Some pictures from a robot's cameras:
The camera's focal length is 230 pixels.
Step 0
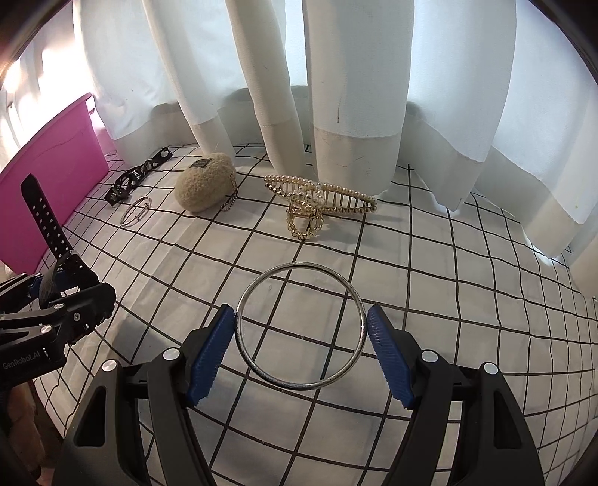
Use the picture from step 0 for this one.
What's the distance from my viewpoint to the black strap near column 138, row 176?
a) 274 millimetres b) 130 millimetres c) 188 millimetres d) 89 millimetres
a)
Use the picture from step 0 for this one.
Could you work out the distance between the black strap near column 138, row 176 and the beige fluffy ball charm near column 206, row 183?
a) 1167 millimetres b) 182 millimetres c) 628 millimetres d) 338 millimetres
b)
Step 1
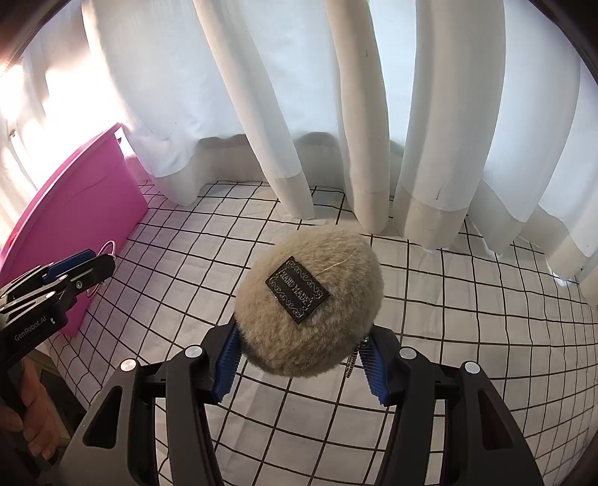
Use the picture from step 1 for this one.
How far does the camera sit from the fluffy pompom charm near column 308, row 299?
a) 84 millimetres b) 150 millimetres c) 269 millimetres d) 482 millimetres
a)
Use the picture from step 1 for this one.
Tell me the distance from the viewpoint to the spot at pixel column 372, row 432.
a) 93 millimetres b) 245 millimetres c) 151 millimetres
c)
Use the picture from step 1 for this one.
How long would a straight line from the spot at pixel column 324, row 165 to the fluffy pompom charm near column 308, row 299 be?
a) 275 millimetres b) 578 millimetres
a)
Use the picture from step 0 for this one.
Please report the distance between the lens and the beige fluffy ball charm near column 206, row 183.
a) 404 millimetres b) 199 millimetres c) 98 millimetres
b)
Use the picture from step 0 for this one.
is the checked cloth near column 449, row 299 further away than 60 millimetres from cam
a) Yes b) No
a)
